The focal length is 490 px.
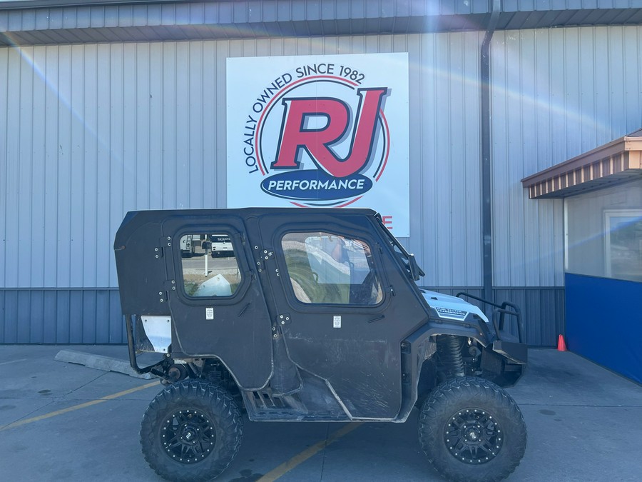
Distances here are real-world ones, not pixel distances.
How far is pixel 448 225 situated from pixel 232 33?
16.9ft

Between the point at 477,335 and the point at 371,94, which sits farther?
the point at 371,94

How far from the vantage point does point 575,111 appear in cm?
863

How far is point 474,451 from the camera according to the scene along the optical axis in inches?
153

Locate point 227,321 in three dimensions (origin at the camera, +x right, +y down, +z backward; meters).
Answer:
(-0.77, 0.66, -4.04)

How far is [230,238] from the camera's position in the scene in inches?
161

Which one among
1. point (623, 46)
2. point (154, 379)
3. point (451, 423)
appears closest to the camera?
point (451, 423)

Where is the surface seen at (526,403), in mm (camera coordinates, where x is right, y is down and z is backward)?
(2504, 1970, -6004)

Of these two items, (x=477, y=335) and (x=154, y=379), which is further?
(x=154, y=379)

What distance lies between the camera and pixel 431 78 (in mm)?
8789

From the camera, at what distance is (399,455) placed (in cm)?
455

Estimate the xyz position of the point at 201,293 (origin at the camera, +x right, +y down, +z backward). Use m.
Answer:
(-1.00, 0.43, -4.11)

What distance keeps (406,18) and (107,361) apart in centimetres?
736

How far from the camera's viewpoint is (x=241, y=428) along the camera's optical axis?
4012 mm

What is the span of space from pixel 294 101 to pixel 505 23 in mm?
3884

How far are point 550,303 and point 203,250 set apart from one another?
6.83 m

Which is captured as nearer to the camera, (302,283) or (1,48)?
(302,283)

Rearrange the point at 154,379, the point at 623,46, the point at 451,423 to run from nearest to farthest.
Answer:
1. the point at 451,423
2. the point at 154,379
3. the point at 623,46

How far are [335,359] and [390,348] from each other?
0.45 m

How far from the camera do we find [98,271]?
9117 millimetres

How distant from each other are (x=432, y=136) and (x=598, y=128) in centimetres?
285

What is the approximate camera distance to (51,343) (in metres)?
9.20

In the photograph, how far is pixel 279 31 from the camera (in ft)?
28.7
